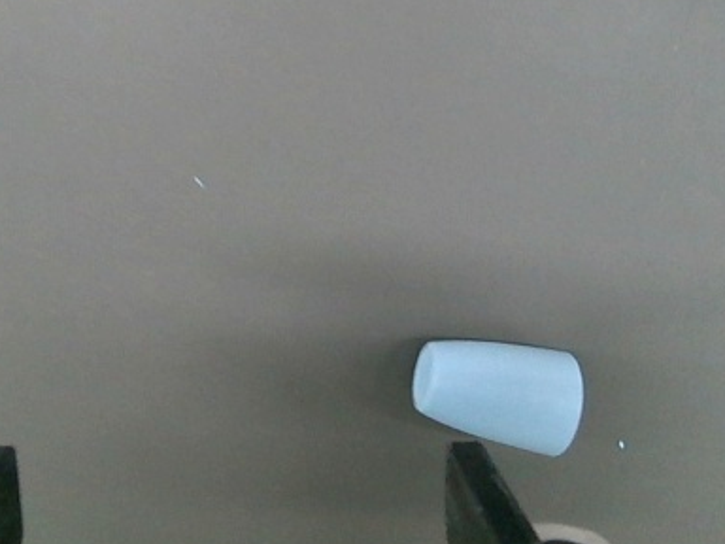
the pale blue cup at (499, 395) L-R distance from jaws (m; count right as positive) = 0.161
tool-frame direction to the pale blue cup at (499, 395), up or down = down
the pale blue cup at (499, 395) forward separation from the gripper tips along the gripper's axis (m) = 0.335
